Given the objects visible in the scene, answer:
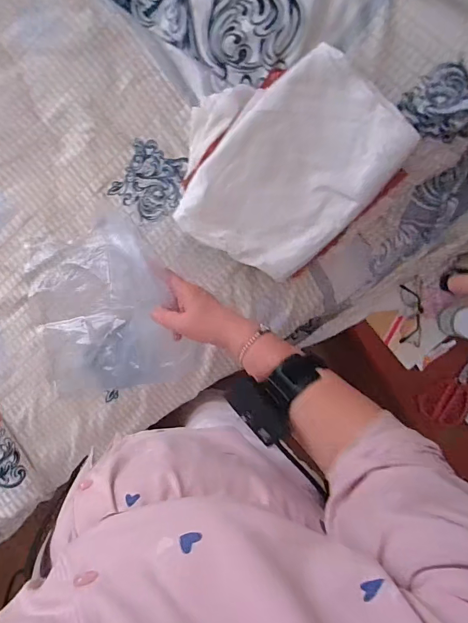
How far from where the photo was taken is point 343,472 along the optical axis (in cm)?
35.7

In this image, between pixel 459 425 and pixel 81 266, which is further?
pixel 459 425

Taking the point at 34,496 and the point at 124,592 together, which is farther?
the point at 34,496

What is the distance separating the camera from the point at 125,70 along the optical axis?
677 mm

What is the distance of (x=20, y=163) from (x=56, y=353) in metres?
0.330

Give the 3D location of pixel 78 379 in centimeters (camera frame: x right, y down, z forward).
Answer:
(-27.8, 12.1, 67.7)

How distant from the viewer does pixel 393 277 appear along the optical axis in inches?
31.20

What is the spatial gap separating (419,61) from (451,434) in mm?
675

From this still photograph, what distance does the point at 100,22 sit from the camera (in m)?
0.661

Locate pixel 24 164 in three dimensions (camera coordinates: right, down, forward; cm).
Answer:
(-36.0, -24.7, 65.6)

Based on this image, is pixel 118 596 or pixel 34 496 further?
pixel 34 496

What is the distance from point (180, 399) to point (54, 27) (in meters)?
0.663

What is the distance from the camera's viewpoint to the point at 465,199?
0.743 metres

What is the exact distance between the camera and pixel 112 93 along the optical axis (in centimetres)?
67.6

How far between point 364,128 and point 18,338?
0.630 m

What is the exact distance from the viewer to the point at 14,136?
651 mm

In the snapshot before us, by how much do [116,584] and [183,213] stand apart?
0.503 m

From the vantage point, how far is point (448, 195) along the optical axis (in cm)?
73.3

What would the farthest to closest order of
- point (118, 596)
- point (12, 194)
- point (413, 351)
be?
point (413, 351), point (12, 194), point (118, 596)

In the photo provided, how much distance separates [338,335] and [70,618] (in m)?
0.734

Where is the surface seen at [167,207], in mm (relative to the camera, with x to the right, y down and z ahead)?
(-120, -176, 694)

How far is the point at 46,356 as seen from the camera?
0.674 metres

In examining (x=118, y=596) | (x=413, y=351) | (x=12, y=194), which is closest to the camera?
(x=118, y=596)
